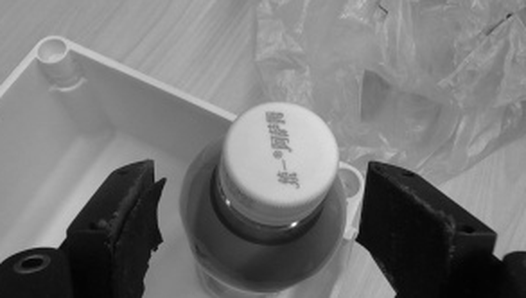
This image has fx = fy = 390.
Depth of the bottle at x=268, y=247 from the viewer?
Roughly 5 in.

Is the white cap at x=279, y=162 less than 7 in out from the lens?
Yes.

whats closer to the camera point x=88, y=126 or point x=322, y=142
Point x=322, y=142.

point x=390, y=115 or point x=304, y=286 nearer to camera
Point x=304, y=286.

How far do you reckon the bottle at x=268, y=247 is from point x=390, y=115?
Roughly 8 in.

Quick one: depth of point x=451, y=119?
Roughly 10 in.

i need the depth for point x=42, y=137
Roughly 9 in.

